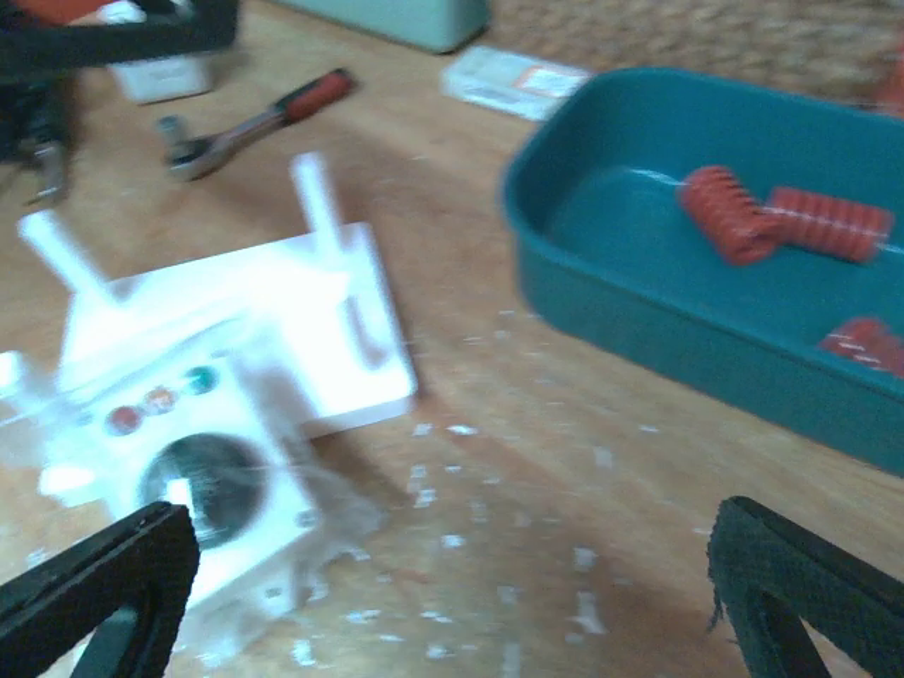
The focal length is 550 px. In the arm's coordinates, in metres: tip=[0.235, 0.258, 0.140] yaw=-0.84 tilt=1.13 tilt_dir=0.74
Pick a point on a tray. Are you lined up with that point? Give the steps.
Tray: pixel (754, 310)
Spot straight below the gripper: (468, 647)
Error right in the picture ≈ 0.147 m
Error up in the picture ≈ 0.148 m
Picture right, in the arm's axes = (cos(yaw), sin(yaw)) = (cos(-0.84), sin(-0.84)) = (0.667, -0.745)
Picture up, in the arm's axes = (-sin(yaw), cos(yaw)) = (0.745, 0.667)
Move = error right × picture right + error up × picture up = 0.147 × (0.667, -0.745) + 0.148 × (0.745, 0.667) = (0.208, -0.011) m
Goal = tip + move = (0.235, 0.258) + (0.208, -0.011) = (0.443, 0.247) m
Length of the move = √(0.208² + (-0.011)²) = 0.208 m
Lined up (within 0.02 m)? 0.208 ≥ 0.02, so no
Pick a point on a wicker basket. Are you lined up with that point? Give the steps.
Wicker basket: pixel (821, 48)
Spot straight below the gripper: (468, 647)
Error right in the picture ≈ 0.207 m
Error up in the picture ≈ 0.287 m
Picture right, in the arm's axes = (cos(yaw), sin(yaw)) = (cos(-0.84), sin(-0.84)) = (0.667, -0.745)
Picture up, in the arm's axes = (-sin(yaw), cos(yaw)) = (0.745, 0.667)
Move = error right × picture right + error up × picture up = 0.207 × (0.667, -0.745) + 0.287 × (0.745, 0.667) = (0.352, 0.037) m
Goal = tip + move = (0.235, 0.258) + (0.352, 0.037) = (0.587, 0.295) m
Length of the move = √(0.352² + 0.037²) = 0.354 m
Lined up (within 0.02 m)? 0.354 ≥ 0.02, so no
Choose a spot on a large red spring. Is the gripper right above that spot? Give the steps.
Large red spring: pixel (827, 225)
Spot straight below the gripper: (468, 647)
Error right in the picture ≈ 0.185 m
Error up in the picture ≈ 0.183 m
Picture right, in the arm's axes = (cos(yaw), sin(yaw)) = (cos(-0.84), sin(-0.84)) = (0.667, -0.745)
Picture up, in the arm's axes = (-sin(yaw), cos(yaw)) = (0.745, 0.667)
Move = error right × picture right + error up × picture up = 0.185 × (0.667, -0.745) + 0.183 × (0.745, 0.667) = (0.260, -0.016) m
Goal = tip + move = (0.235, 0.258) + (0.260, -0.016) = (0.495, 0.242) m
Length of the move = √(0.260² + (-0.016)²) = 0.260 m
Lined up (within 0.02 m)? 0.260 ≥ 0.02, so no
